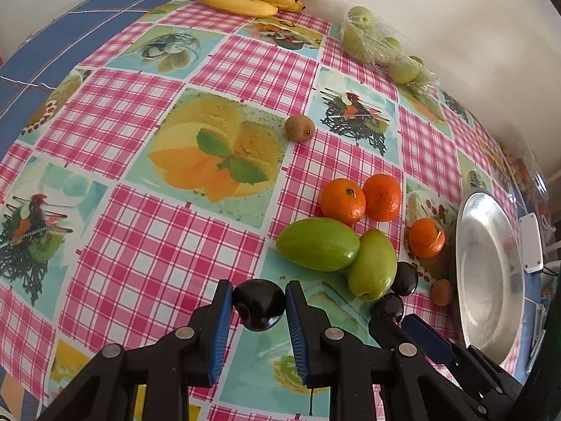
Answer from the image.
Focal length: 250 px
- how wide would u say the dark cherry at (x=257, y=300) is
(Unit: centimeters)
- about 2.4 centimeters
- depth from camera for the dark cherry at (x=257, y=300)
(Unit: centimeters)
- about 10.9 centimeters
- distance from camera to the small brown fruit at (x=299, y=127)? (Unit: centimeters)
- about 19.1 centimeters
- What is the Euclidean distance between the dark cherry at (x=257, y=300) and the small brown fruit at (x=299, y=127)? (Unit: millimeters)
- about 145 millimeters
